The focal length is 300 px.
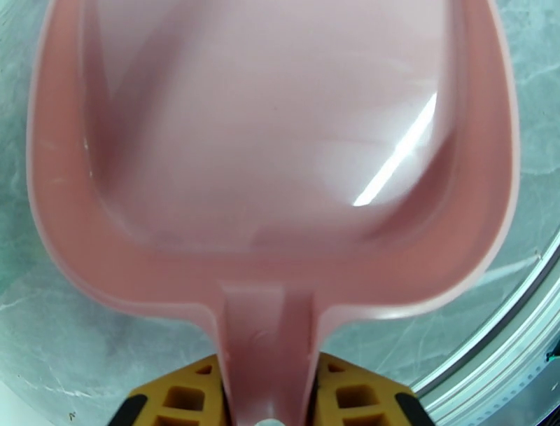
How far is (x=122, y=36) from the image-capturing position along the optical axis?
2.75 inches

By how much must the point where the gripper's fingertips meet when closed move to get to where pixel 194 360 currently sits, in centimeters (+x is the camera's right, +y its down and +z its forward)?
(-4.4, 2.5, 4.6)

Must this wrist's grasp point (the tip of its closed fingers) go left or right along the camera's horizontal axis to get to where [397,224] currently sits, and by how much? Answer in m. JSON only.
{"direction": "right", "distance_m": 0.037}

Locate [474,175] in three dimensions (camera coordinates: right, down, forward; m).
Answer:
(0.059, -0.013, 0.070)

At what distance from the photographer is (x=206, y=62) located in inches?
2.91

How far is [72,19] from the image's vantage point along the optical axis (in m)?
0.06

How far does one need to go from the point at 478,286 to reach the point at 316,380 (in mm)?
95

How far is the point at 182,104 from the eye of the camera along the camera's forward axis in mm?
79

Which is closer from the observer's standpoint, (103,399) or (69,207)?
(69,207)

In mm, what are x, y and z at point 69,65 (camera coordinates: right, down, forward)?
(-67, -50, 67)

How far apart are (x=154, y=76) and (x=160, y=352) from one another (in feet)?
0.43

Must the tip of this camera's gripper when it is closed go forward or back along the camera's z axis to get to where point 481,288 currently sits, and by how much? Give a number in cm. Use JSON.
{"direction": "forward", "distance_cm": 2.1}

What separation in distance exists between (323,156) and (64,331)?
18.3 cm

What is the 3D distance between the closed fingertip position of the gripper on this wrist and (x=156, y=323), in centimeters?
6.9

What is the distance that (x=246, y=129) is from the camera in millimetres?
81

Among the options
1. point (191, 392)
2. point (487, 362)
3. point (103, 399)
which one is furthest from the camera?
point (103, 399)

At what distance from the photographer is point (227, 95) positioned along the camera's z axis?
0.08m

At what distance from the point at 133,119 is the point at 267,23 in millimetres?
49

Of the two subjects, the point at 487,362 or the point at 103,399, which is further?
the point at 103,399

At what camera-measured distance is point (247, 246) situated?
90mm

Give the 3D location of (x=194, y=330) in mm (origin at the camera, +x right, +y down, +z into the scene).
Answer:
(-36, 51, 126)

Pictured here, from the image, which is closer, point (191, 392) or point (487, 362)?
point (191, 392)

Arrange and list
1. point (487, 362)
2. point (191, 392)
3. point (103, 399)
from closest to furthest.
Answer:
1. point (191, 392)
2. point (487, 362)
3. point (103, 399)

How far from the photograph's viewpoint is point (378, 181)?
0.277ft

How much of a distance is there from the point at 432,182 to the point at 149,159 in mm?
89

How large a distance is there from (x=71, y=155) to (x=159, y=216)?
3.7 cm

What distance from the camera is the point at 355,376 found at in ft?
0.24
